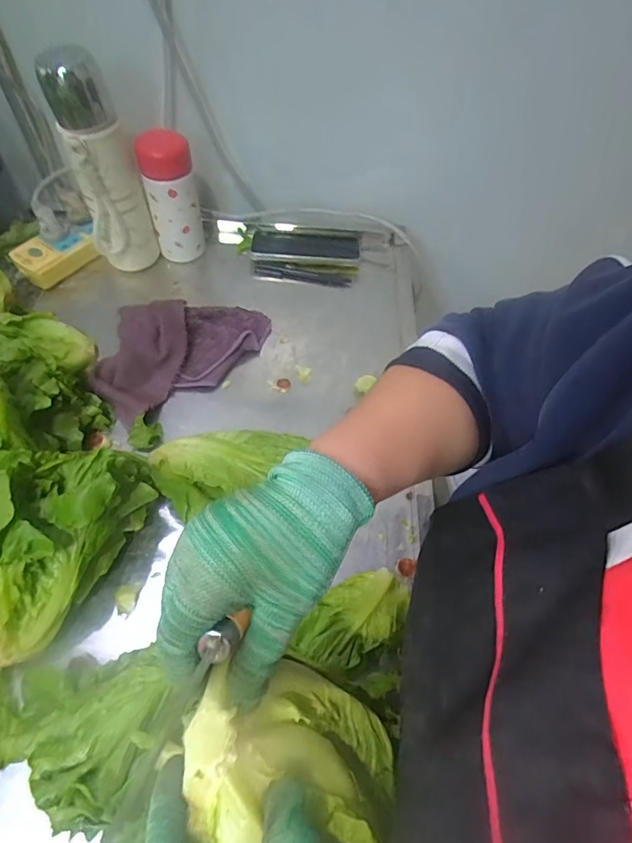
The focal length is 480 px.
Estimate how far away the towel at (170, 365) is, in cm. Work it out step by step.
Opposite edges: (96, 392), (263, 314)
Physical span: about 22.2 cm
Span in the image = sqrt((263 - 96)^2 + (392 - 314)^2) = 184 px
Depth = focal length * physical span / span in the image = 480 * 22.2 / 184 = 57.9 cm
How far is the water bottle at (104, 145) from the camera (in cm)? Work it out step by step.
Opposite edges: (59, 46), (140, 271)
Physical span: about 29.3 cm
Span in the image = sqrt((140 - 59)^2 + (271 - 46)^2) = 239 px
Depth = focal length * physical span / span in the image = 480 * 29.3 / 239 = 58.8 cm
